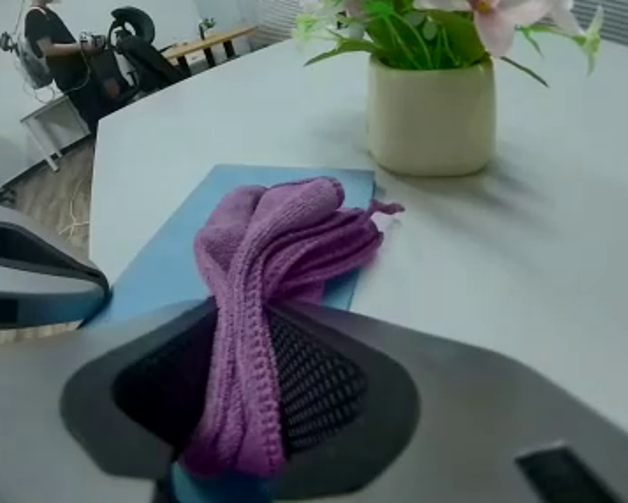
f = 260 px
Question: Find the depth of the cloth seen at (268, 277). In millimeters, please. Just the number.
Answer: 113

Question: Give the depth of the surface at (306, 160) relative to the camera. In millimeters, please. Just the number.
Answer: 233

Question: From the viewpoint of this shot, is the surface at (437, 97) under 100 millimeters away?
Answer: no

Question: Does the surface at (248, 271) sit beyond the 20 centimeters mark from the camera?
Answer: no

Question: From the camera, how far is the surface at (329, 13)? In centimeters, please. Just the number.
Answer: 14.1

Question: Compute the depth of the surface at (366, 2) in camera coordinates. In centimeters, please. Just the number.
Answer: 11.5

